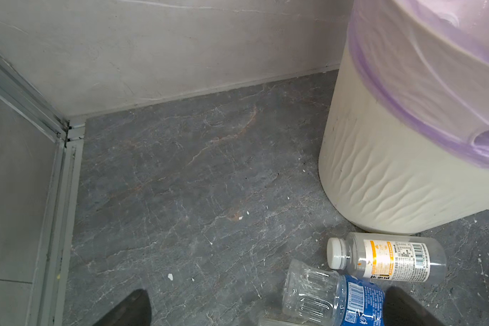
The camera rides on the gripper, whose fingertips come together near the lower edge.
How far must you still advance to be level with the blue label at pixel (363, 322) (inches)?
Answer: 4.4 inches in the pointing direction.
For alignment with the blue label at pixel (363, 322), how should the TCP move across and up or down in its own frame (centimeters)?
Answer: It's 11.5 centimeters to the right and 18.7 centimeters down.
